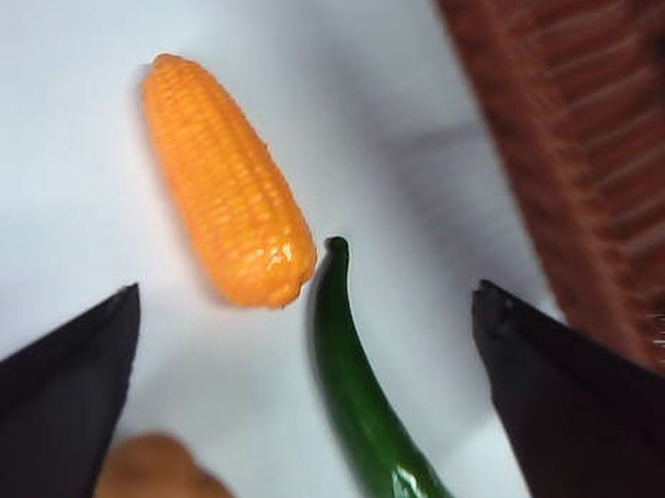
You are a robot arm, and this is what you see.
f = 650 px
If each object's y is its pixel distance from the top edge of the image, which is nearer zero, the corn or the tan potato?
the corn

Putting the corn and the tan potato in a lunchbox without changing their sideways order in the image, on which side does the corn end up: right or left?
right

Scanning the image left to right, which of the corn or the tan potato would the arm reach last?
the corn

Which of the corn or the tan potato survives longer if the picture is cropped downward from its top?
the tan potato

